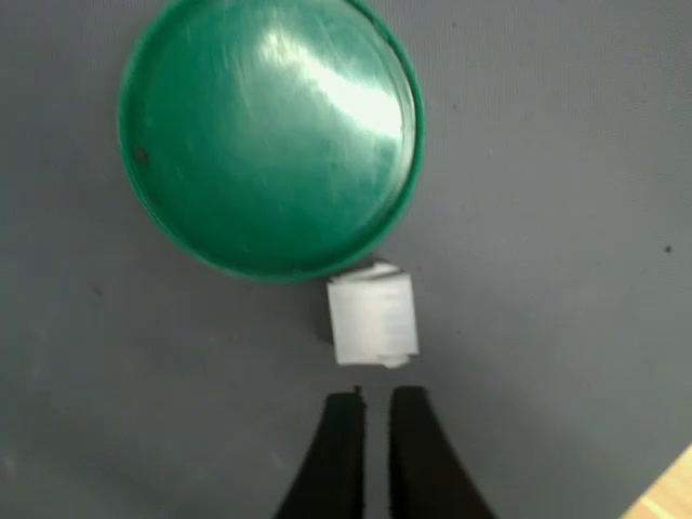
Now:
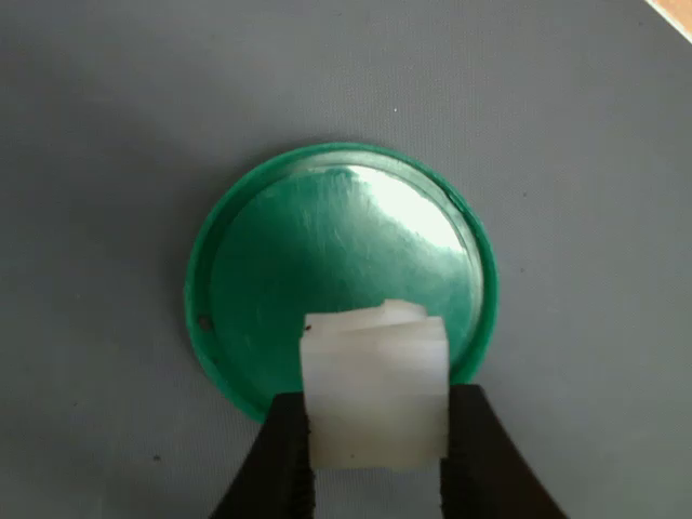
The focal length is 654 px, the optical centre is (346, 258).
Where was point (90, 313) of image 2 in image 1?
[35, 143]
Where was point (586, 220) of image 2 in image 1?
[519, 52]
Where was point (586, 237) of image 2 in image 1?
[520, 71]
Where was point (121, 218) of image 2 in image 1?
[63, 50]
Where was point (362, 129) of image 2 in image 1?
out of view
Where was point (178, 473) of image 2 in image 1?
[118, 311]
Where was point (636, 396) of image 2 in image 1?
[582, 248]
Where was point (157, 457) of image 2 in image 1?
[98, 295]
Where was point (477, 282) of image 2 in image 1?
[405, 116]
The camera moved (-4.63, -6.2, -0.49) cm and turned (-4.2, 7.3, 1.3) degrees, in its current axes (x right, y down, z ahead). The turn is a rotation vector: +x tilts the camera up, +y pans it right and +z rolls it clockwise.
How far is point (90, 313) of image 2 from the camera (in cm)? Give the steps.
Same point in image 1: (35, 143)
Lens distortion: small
Corrected for the turn = (35, 143) rotated by (4.2, -7.3, -1.3) degrees = (-84, 91)
Parallax in y = 91 - 313 = -222 px
Pixels from centre = 91 - 258 = -167 px
Depth = (focal length * move down - pixels from centre * move ahead) / parallax = (654 * (-6.2) - (-167) * (-0.49)) / (-222) = (-4054.8 - 81.83) / (-222) = -4136.63 / (-222) = 18.6 cm
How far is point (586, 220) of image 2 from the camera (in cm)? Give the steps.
Same point in image 1: (519, 52)
Lens distortion: small
Corrected for the turn = (519, 52) rotated by (4.2, -7.3, -1.3) degrees = (430, 1)
Parallax in y = 1 - 220 = -219 px
Pixels from centre = 1 - 258 = -257 px
Depth = (focal length * move down - pixels from centre * move ahead) / parallax = (654 * (-6.2) - (-257) * (-0.49)) / (-219) = (-4054.8 - 125.93) / (-219) = -4180.73 / (-219) = 19.1 cm
